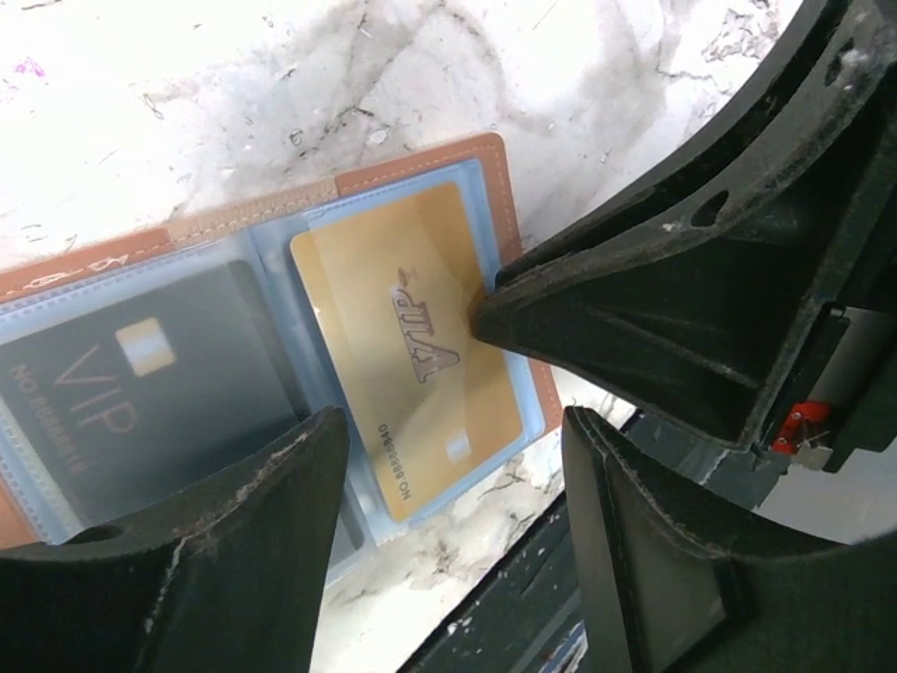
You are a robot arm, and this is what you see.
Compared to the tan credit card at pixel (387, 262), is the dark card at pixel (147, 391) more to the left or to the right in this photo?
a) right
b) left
b
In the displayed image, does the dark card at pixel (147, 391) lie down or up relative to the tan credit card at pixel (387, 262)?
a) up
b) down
b
